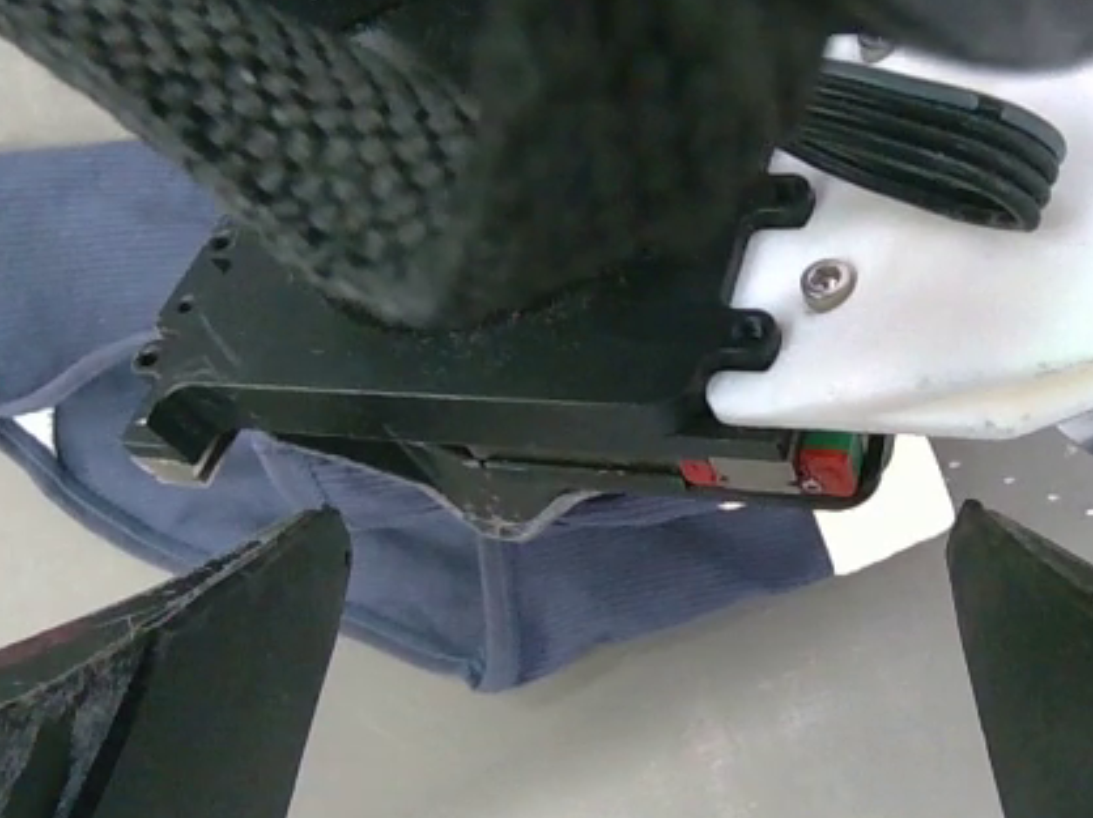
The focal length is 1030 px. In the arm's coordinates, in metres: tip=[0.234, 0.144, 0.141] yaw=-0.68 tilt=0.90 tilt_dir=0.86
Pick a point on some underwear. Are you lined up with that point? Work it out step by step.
Underwear: pixel (469, 589)
Going straight down, the gripper lands at: (636, 488)
Gap right in the picture: about -0.045 m
Gap up in the picture: about -0.027 m
Picture right, in the arm's axes = (cos(yaw), sin(yaw)) = (cos(-0.68), sin(-0.68)) = (0.778, -0.629)
Picture up, in the arm's axes = (-sin(yaw), cos(yaw)) = (0.629, 0.778)
Move = gap right * picture right + gap up * picture up = -0.045 * (0.778, -0.629) + (-0.027) * (0.629, 0.778) = (-0.052, 0.007) m
New position = tip + move = (0.234, 0.144) + (-0.052, 0.007) = (0.182, 0.151) m
Distance to move = sqrt((-0.052)^2 + 0.007^2) = 0.052 m
Lined up (within 0.02 m)? 0.052 >= 0.02, so no
